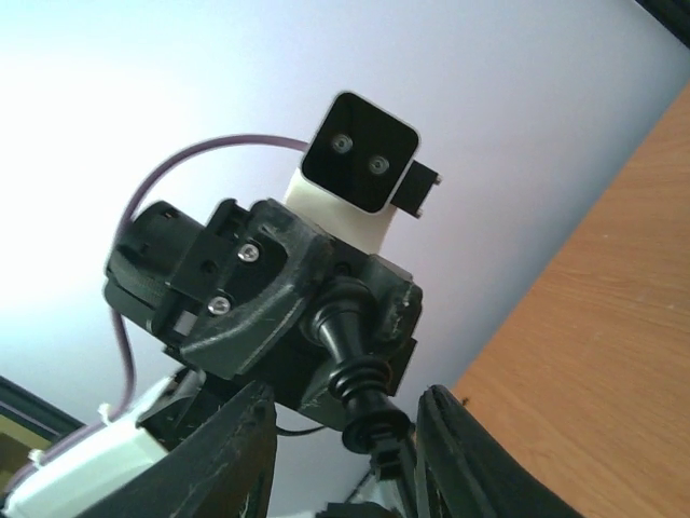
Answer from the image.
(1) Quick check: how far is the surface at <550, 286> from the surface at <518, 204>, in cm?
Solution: 14.3 cm
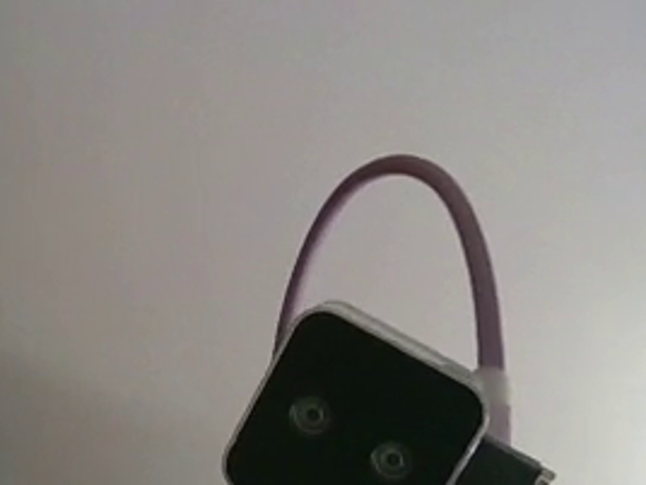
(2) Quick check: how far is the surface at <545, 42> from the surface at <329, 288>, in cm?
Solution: 26.5 cm
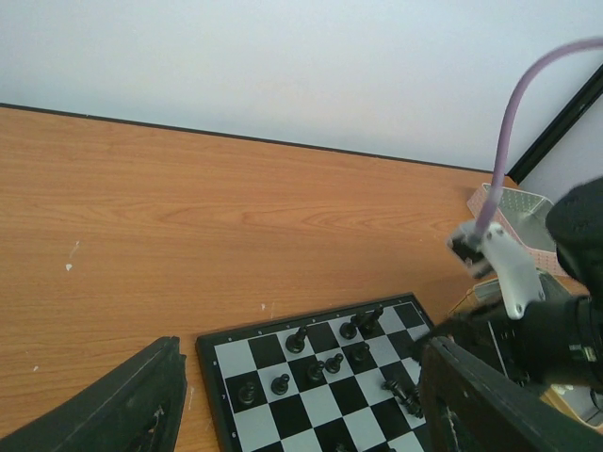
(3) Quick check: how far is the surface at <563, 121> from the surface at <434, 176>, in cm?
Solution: 34.8 cm
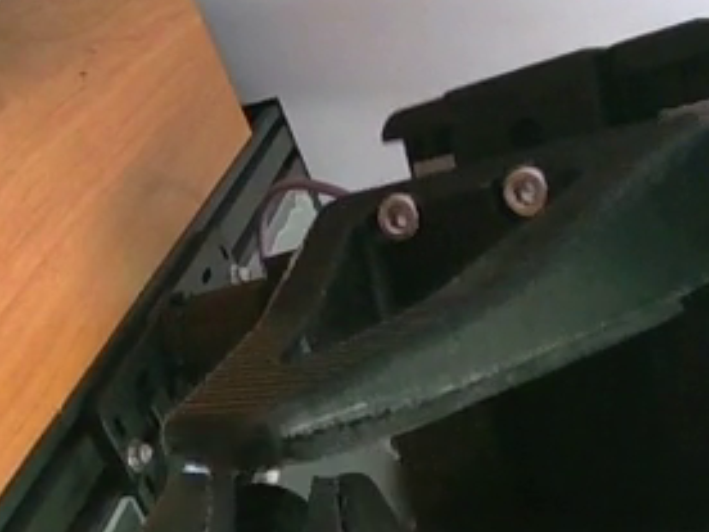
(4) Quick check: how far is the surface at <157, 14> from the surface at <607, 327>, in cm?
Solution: 58.9 cm
